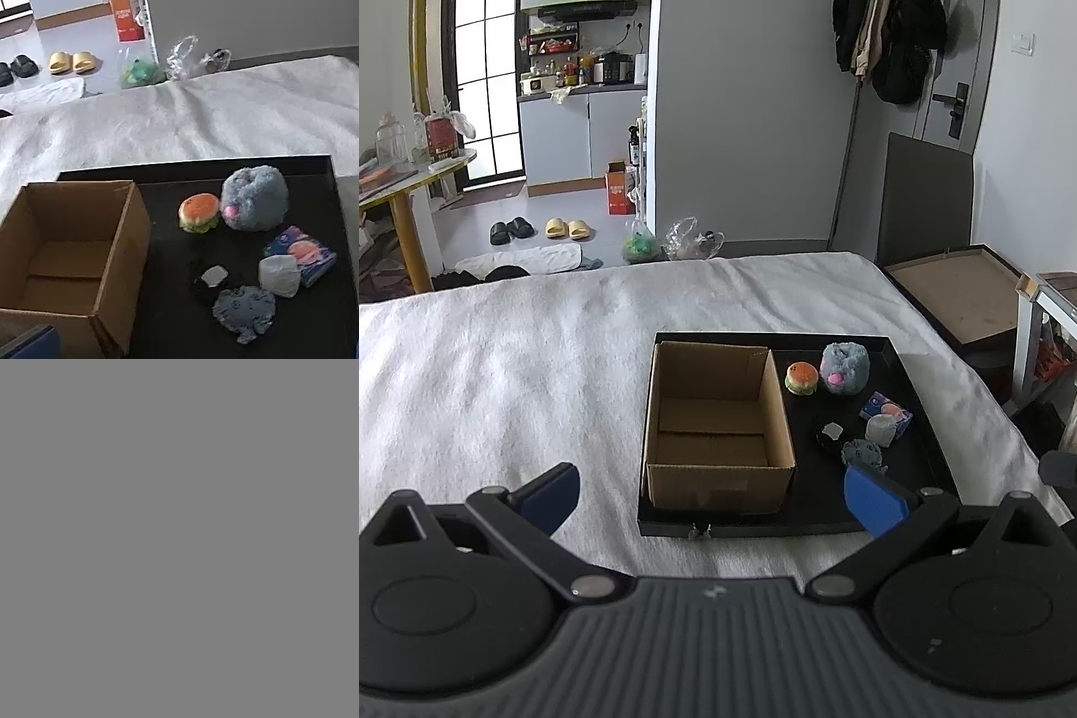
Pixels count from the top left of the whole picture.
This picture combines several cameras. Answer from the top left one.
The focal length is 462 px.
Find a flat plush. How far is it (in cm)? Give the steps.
Position in the image: (245, 309)
Edge pixels: (225, 329), (265, 290)
Span in the image = √((265 − 225)² + (329 − 290)²) = 56 px
Actual span ≈ 5.6 cm
Depth = focal length × actual span ÷ span in the image = 462 × 5.6 ÷ 56 = 46.2 cm
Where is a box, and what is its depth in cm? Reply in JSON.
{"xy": [65, 269], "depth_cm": 51.3}
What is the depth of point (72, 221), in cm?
52.8
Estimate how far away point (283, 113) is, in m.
0.723
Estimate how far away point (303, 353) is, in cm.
41.0
